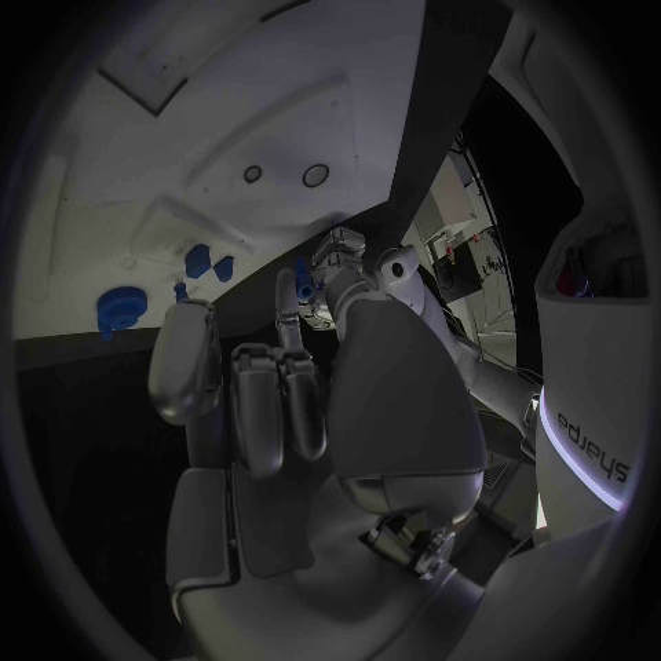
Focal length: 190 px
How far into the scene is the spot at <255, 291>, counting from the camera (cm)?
Roughly 32.6 cm.
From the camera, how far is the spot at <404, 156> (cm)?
About 14.2 cm from the camera.
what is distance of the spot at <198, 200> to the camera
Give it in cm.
Looks like 9.6 cm.
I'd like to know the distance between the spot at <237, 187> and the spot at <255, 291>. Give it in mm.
They're about 231 mm apart.
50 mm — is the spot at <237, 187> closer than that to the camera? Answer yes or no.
no
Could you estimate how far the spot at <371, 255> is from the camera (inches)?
That's 16.9 in.
